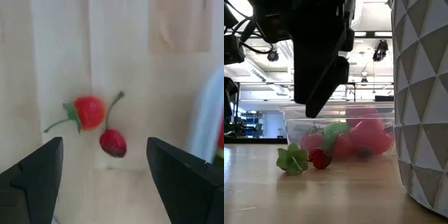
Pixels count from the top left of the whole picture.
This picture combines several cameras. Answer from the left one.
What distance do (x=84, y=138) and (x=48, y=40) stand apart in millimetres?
83

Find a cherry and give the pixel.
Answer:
[112, 143]

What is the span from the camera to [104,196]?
0.175 m

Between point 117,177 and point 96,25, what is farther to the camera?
point 117,177

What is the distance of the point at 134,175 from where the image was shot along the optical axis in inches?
6.68

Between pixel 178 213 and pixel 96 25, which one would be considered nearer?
pixel 178 213

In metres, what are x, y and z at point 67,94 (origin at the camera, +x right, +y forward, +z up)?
(-0.036, 0.161, 0.014)

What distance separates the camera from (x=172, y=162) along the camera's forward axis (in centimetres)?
8.5

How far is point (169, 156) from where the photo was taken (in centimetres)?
8.7

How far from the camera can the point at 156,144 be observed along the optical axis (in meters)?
0.099

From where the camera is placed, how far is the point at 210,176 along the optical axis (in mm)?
69

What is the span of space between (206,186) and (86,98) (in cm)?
10.3

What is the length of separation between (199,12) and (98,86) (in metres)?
0.087

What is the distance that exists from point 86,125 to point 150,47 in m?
0.074

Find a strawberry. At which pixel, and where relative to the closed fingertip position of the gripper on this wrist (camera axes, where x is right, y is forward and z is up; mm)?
[89, 112], offset (-16, 37, 18)

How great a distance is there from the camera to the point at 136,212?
0.175 metres

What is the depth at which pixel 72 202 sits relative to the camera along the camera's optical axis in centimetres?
17.8

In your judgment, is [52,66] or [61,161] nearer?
[61,161]

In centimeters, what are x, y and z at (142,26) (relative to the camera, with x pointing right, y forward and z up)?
(2.1, 14.9, 6.2)
